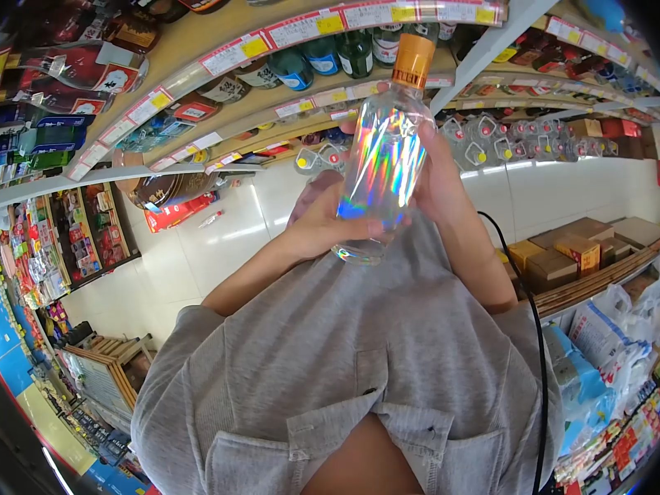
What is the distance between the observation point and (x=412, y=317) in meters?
0.229

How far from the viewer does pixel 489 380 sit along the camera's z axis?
0.170 meters

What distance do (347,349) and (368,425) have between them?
0.233 ft

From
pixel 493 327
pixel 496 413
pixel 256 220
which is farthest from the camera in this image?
pixel 256 220

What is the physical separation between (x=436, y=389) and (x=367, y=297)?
0.430ft

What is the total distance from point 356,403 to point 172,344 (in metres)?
0.227

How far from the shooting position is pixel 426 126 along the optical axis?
190 mm

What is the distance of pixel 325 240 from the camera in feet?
0.875

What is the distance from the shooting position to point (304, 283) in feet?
0.915

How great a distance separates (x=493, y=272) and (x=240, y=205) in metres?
1.585

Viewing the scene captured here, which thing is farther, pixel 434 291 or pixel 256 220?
pixel 256 220

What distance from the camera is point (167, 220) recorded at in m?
1.394

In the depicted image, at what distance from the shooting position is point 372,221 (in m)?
0.254

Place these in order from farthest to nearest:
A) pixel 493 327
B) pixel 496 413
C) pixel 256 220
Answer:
pixel 256 220
pixel 493 327
pixel 496 413

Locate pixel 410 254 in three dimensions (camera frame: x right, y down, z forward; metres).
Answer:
(0.112, 0.009, 0.344)

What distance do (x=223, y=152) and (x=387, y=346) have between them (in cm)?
92.2

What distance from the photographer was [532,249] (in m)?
1.185

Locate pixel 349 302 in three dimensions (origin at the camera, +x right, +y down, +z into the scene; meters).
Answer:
(0.020, 0.058, 0.264)

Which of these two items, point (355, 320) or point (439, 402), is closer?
point (439, 402)

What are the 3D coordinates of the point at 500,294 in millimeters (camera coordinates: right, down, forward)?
(246, 65, 302)

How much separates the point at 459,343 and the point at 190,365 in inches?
9.67

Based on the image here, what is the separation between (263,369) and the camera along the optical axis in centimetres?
19.1
